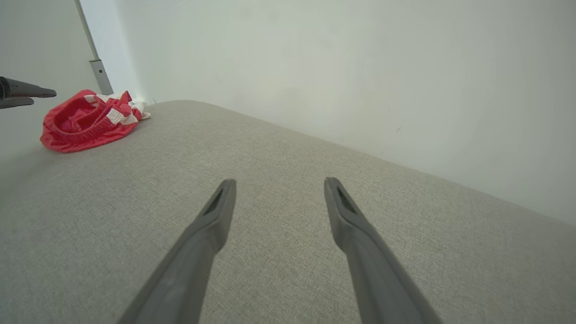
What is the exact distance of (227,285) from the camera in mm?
169

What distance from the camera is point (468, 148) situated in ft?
1.396

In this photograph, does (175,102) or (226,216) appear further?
(175,102)

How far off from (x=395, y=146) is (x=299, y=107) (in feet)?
0.852

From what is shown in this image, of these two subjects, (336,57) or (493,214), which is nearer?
(493,214)

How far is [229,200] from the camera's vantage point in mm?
100

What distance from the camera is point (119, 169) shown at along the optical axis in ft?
0.965

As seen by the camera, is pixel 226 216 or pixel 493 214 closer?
pixel 226 216

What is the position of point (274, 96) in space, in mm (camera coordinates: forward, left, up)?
(634, 38, 184)

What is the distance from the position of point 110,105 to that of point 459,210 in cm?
53.4

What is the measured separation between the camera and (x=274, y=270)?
178 mm

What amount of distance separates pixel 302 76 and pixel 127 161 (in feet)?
1.384

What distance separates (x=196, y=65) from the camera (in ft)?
2.503

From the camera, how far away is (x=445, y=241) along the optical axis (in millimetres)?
210

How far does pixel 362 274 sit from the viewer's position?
2.57 inches

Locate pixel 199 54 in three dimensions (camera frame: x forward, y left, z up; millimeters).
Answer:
(734, 283, 345)

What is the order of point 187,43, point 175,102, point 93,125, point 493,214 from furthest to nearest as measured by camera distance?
point 187,43 > point 175,102 > point 93,125 > point 493,214

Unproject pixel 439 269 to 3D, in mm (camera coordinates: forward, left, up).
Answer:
(183, -132, -94)

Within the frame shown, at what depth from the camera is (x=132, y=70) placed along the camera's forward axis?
1013 millimetres

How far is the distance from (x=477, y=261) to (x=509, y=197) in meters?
0.342

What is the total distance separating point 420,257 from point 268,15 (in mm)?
593

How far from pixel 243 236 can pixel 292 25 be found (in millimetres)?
505

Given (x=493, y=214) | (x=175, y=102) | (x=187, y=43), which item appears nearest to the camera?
(x=493, y=214)
